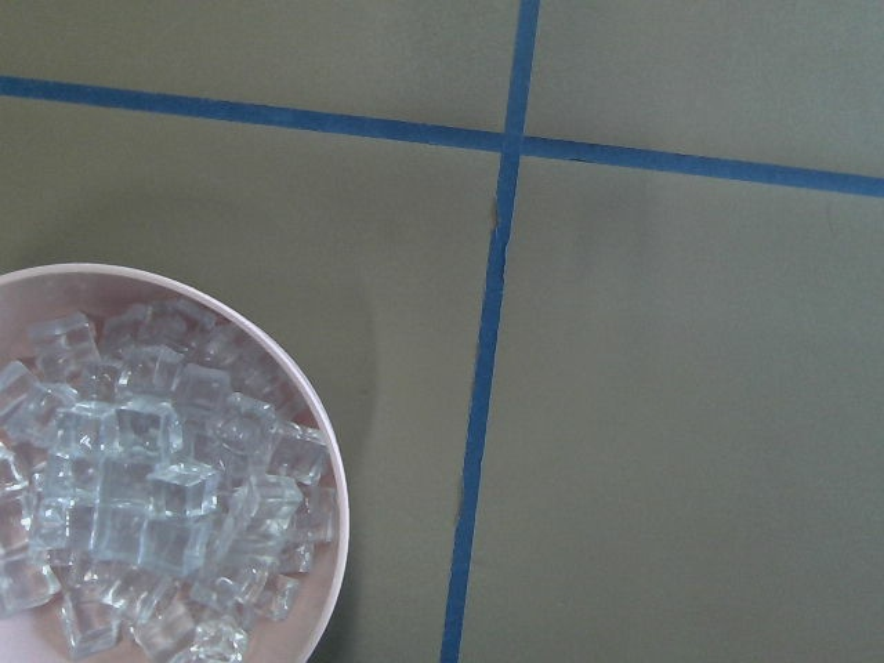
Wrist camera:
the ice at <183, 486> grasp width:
1 in
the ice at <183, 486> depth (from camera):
11 in
